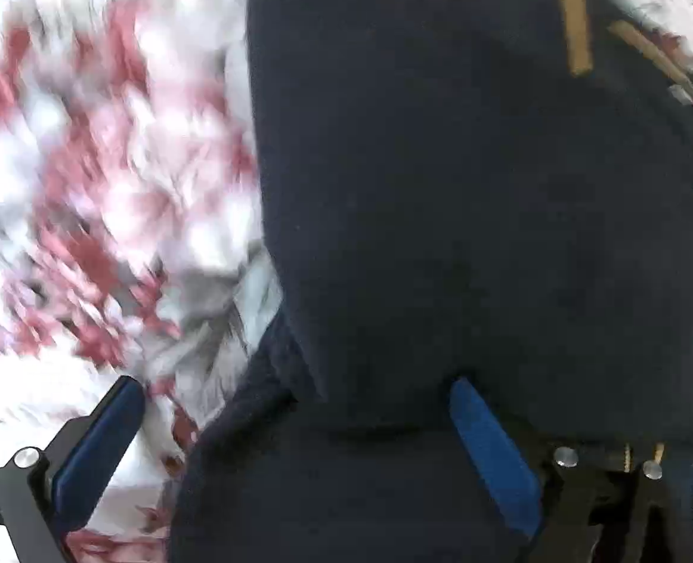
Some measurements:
Estimate how far from the lens the dark navy garment at x=479, y=216 is.
Options: 33.8cm | 5.0cm | 17.9cm | 9.5cm
9.5cm
Estimate how far from the lens the spot at pixel x=498, y=481 is.
Options: 14.4cm | 3.8cm | 7.4cm
7.4cm
Estimate how far from the lens the floral bedspread at x=2, y=156 is.
Options: 8.7cm | 4.6cm
8.7cm
Estimate how far from the lens the spot at pixel x=147, y=229 is.
Options: 9.4cm | 1.0cm | 4.5cm | 2.1cm
9.4cm
Estimate how far from the lens the spot at pixel x=395, y=257 is.
Options: 18.8cm | 9.3cm
9.3cm
